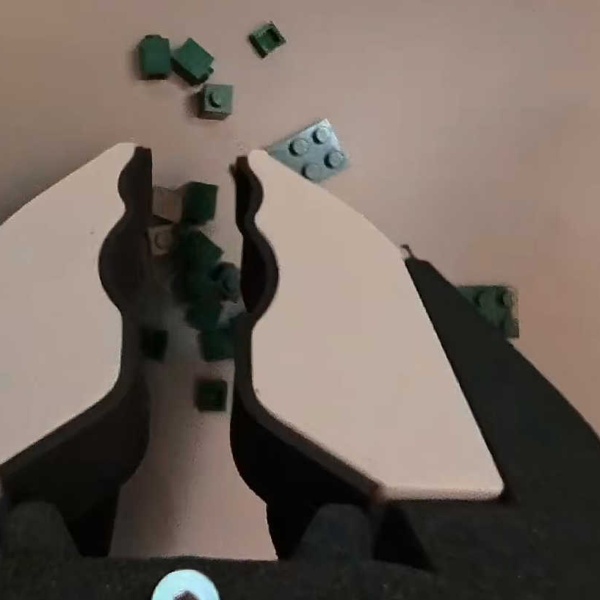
**Question:** How big is the depth gap between the spot at pixel (204, 122) and the spot at pixel (357, 557) in cm? Just the number.
**Answer:** 9.9

**Question:** What's the camera's distance to the spot at pixel (322, 103) in cm? Just the number.
**Answer:** 17.4

**Question:** Check: the grey-blue plate located at (314, 151) nearer than 40 centimeters to camera? True or false?
**Answer:** True.

**Question:** Compare the depth of the spot at pixel (105, 563) and the spot at pixel (348, 132); which is closer to the camera?
**Answer:** spot at pixel (105, 563)

